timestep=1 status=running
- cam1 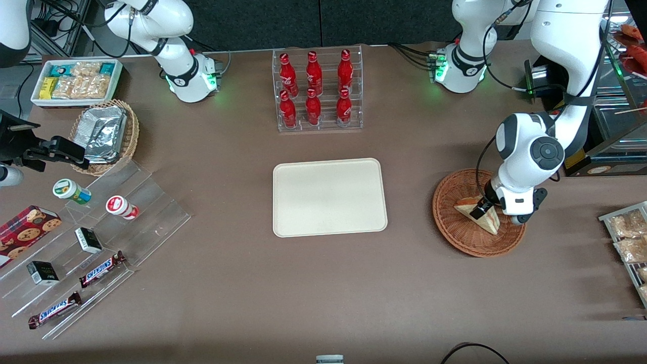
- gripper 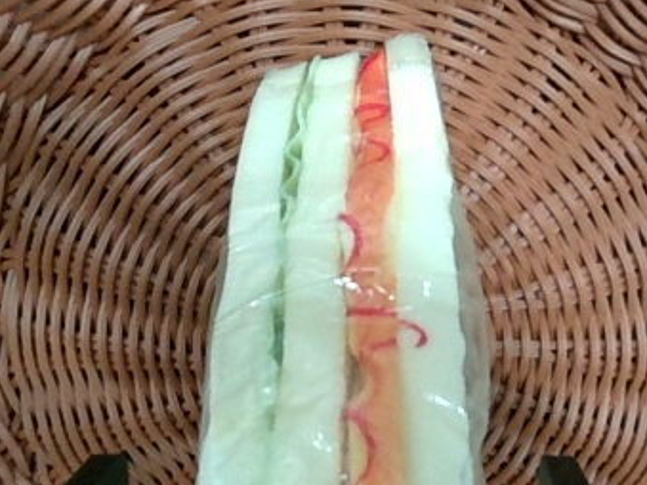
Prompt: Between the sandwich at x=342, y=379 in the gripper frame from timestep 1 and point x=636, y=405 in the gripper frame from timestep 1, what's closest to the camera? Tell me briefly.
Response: The sandwich at x=342, y=379 in the gripper frame from timestep 1 is closest.

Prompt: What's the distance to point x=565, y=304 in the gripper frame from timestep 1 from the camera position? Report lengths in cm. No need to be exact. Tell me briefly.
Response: I'd estimate 22cm.

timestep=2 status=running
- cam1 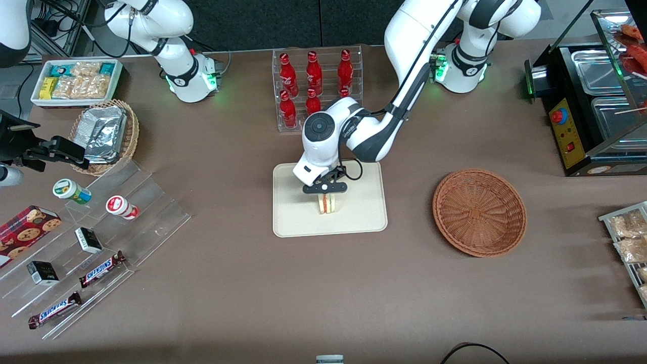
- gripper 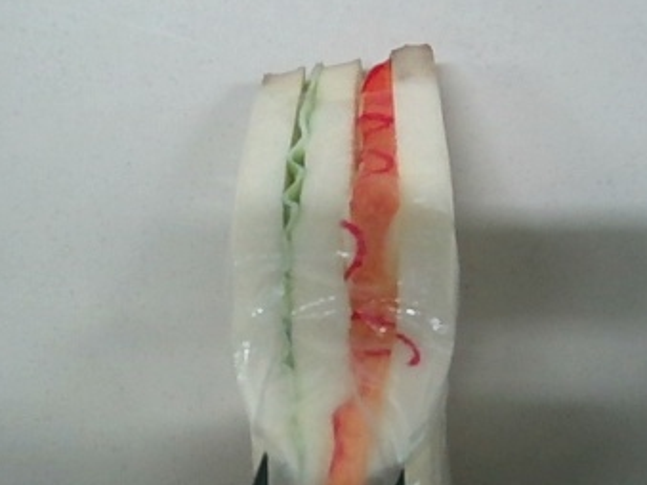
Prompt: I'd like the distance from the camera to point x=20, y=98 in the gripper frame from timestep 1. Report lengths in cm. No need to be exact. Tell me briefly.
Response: 22cm.

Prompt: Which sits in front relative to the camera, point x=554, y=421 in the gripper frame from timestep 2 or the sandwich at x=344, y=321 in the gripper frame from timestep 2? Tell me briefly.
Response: The sandwich at x=344, y=321 in the gripper frame from timestep 2.

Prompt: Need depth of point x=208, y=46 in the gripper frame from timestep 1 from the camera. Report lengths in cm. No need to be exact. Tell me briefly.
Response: It's about 22cm away.

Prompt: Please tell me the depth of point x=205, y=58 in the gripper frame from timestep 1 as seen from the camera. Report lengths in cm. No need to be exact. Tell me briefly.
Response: It's roughly 22cm from the lens.

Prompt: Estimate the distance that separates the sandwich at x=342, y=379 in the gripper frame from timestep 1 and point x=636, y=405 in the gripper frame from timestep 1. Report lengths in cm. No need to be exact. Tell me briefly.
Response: Around 12cm, point to point.

